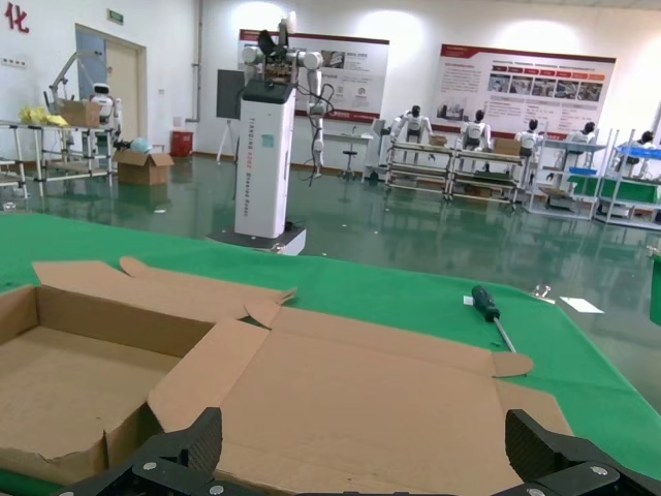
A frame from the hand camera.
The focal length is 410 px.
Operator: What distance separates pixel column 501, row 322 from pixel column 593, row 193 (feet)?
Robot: My estimate is 19.0 feet.
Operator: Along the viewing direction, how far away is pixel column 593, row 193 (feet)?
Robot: 17.6 feet from the camera.
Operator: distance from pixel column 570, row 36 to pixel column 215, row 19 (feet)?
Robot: The distance is about 17.7 feet.
